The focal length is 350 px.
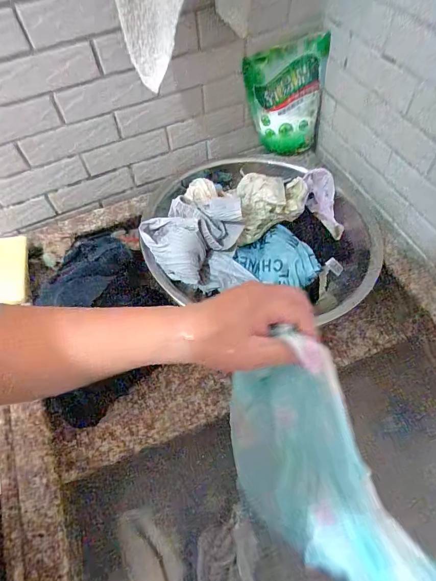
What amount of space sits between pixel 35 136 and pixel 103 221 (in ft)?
0.549

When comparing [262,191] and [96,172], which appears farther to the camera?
[96,172]

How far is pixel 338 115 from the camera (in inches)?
24.49

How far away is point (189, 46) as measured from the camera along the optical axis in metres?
0.503

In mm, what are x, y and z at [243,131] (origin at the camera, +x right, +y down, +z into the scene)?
(48, -294, 655)

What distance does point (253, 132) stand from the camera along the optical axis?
0.659 metres

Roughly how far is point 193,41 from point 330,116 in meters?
0.278

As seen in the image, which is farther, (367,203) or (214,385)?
(367,203)

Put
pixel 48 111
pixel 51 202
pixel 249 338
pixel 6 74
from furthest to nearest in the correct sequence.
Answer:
pixel 51 202
pixel 48 111
pixel 6 74
pixel 249 338

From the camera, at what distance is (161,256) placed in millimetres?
485

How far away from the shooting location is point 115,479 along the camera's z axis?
17.81 inches

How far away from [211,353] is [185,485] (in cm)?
27.1

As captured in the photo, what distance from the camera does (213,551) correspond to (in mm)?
440

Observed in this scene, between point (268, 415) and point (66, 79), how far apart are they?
494mm

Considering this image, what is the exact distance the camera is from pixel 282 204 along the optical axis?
0.502 metres

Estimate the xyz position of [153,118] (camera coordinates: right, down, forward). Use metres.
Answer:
(-0.106, -0.284, 0.584)

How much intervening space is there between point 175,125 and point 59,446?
52.5 centimetres

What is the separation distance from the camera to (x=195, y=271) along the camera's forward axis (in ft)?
1.612

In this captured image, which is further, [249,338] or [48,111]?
[48,111]

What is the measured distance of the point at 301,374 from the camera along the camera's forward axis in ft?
1.004

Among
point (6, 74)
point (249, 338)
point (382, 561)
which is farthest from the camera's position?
point (6, 74)

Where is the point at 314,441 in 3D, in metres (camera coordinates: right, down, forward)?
(0.096, 0.150, 0.350)

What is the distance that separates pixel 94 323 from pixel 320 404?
8.31 inches
